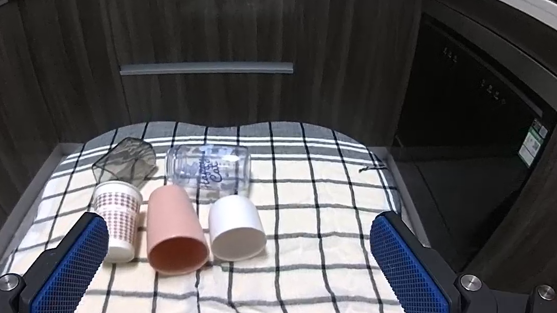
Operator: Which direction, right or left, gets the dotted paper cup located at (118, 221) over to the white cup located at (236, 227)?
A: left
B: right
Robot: B
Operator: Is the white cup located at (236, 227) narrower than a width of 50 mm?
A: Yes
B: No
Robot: B
